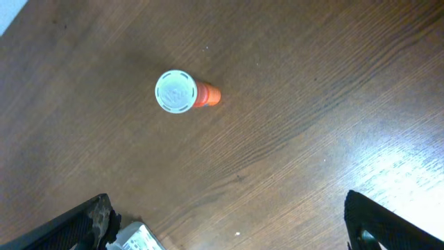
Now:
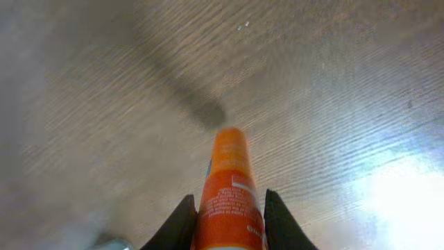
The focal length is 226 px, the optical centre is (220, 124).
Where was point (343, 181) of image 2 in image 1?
[288, 138]
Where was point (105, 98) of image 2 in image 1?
[124, 110]
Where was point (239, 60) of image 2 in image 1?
[206, 70]
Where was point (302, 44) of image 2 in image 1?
[241, 54]
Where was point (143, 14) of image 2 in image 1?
[145, 53]
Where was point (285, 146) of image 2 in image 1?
[245, 120]
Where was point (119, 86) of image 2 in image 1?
[133, 100]
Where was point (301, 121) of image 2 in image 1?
[251, 101]
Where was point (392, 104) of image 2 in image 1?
[303, 80]
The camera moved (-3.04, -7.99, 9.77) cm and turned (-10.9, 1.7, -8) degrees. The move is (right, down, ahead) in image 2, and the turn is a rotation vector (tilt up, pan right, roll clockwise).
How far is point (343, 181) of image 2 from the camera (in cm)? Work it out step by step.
Match in image 1: (288, 138)
Lens distortion: small
Corrected for the turn = (288, 138) rotated by (10.9, -1.7, 8) degrees = (281, 104)
Parallax in y = 104 - 181 = -77 px
Pixels from centre = 104 - 124 = -20 px
Depth = (focal length * move down - pixels from centre * move ahead) / parallax = (226 * (-7.99) - (-20) * 9.77) / (-77) = (-1805.74 - (-195.4)) / (-77) = -1610.34 / (-77) = 20.9 cm
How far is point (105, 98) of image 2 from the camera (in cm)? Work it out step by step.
Match in image 1: (124, 110)
Lens distortion: small
Corrected for the turn = (124, 110) rotated by (10.9, -1.7, 8) degrees = (118, 51)
Parallax in y = 51 - 98 = -47 px
Pixels from centre = 51 - 124 = -73 px
Depth = (focal length * move down - pixels from centre * move ahead) / parallax = (226 * (-7.99) - (-73) * 9.77) / (-47) = (-1805.74 - (-713.21)) / (-47) = -1092.53 / (-47) = 23.2 cm
